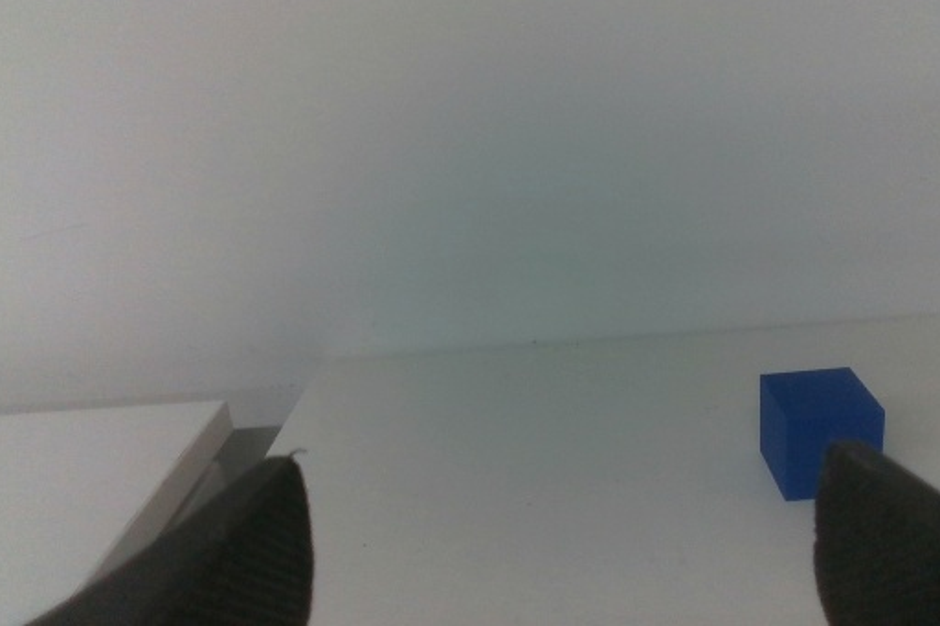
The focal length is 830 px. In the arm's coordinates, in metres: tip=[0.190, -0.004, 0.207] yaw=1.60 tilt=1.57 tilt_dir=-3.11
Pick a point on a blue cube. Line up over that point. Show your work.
Blue cube: at (819, 406)
Spot straight below the gripper: below the picture
Gap right in the picture ≈ 0.135 m
Gap up in the picture ≈ 0.284 m
Picture right, in the arm's axes = (cos(yaw), sin(yaw)) = (cos(1.60), sin(1.60)) = (-0.029, 1.000)
Picture up, in the arm's axes = (-sin(yaw), cos(yaw)) = (-1.000, -0.029)
Move = gap right · picture right + gap up · picture up = 0.135 · (-0.029, 1.000) + 0.284 · (-1.000, -0.029) = (-0.288, 0.127) m
Goal = tip + move = (0.190, -0.004) + (-0.288, 0.127) = (-0.098, 0.123) m
Distance to move = √((-0.288)² + 0.127²) = 0.315 m
Lined up already (within 0.02 m)? 0.315 ≥ 0.02, so no
